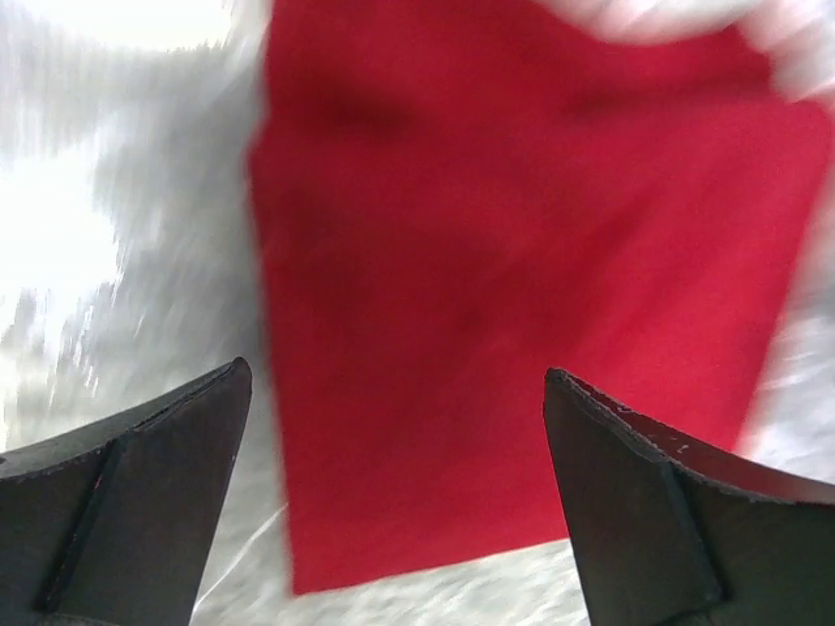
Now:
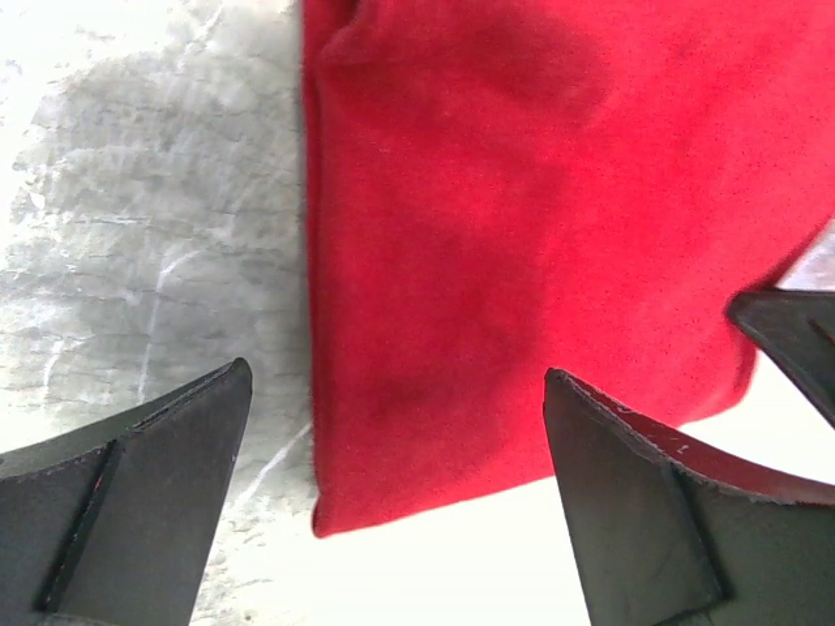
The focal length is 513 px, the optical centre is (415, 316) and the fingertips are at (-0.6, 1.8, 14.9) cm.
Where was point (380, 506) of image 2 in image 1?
[350, 568]
